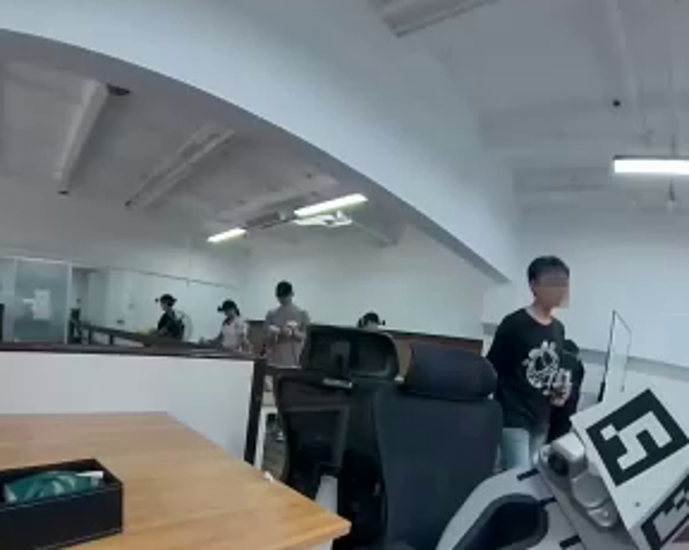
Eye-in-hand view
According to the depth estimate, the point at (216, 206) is 613 cm from the camera.
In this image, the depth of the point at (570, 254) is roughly 397 cm.
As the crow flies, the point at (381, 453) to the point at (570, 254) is 397 cm.
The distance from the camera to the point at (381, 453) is 93 cm.
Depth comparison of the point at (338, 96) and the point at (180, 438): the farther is the point at (338, 96).
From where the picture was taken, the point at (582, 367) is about 308 cm away.
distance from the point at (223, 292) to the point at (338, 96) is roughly 428 cm
